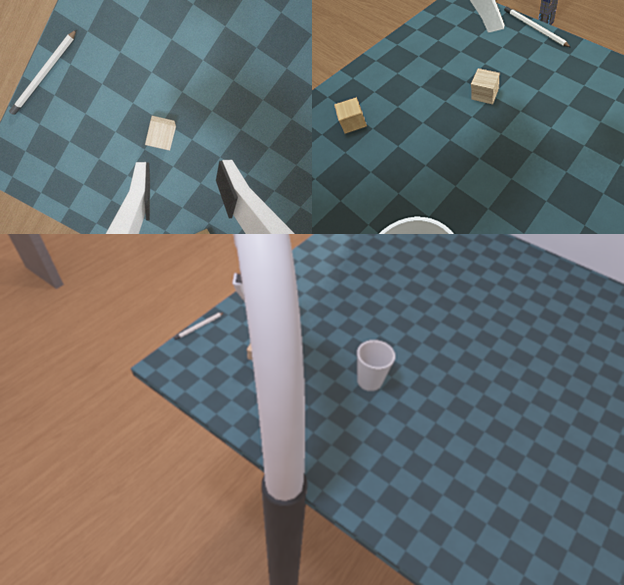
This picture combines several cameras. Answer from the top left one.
Prompt: Which one is farther, camera-wise: pixel <299, 188> or the cube near <160, 133>? Tell me briefly.
Response: Of the pair pixel <299, 188> and the cube near <160, 133>, the one farther out is pixel <299, 188>.

Prompt: How far away from the viewer does the pencil near <43, 72> sit? Tell me briefly.
Response: The pencil near <43, 72> lies at roughly 26.1 cm from the camera.

Prompt: So how far away from us is pixel <192, 123> in this picture? Tell me briefly.
Response: The z-distance from the camera to pixel <192, 123> is 27.7 cm.

Prompt: What is the depth value of pixel <160, 125>? Tell me briefly.
Response: The distance between the lens and pixel <160, 125> is 24.7 cm.

Prompt: Range to pixel <263, 104>? Tell me briefly.
Response: The distance from the camera to pixel <263, 104> is 26.9 cm.

Prompt: What is the distance between the camera and pixel <224, 33>? Tell me briefly.
Response: The depth of pixel <224, 33> is 25.3 cm.

Prompt: Say how far the cube near <160, 133> is from the pencil near <43, 72>. Tell me briefly.
Response: The estimated distance from the pencil near <43, 72> to the cube near <160, 133> is 17.0 cm.

Prompt: How far is pixel <155, 136> from me, looking through this camera? Tell me briefly.
Response: From where the picture was taken, pixel <155, 136> is about 25.0 cm away.

